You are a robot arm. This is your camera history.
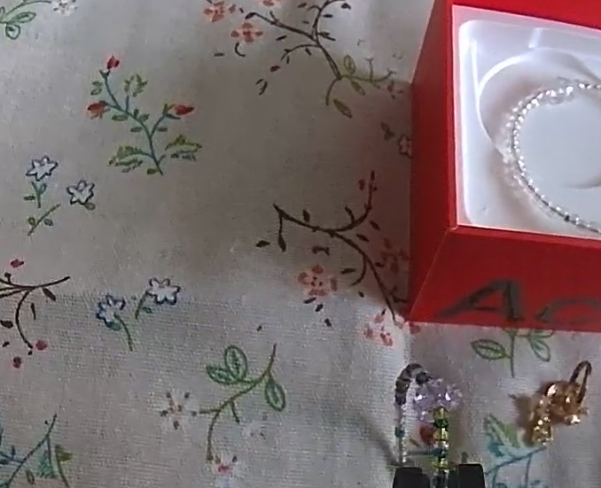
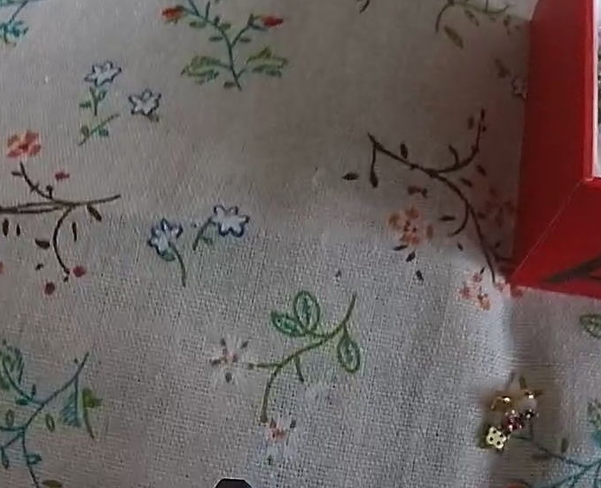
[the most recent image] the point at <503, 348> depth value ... 150 millimeters
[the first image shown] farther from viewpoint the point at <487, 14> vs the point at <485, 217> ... the point at <487, 14>
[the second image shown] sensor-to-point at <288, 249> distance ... 157 millimeters
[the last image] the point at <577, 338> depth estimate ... 151 millimeters
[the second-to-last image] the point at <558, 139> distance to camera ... 183 millimeters
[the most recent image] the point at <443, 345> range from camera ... 149 millimeters
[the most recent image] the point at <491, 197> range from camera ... 164 millimeters
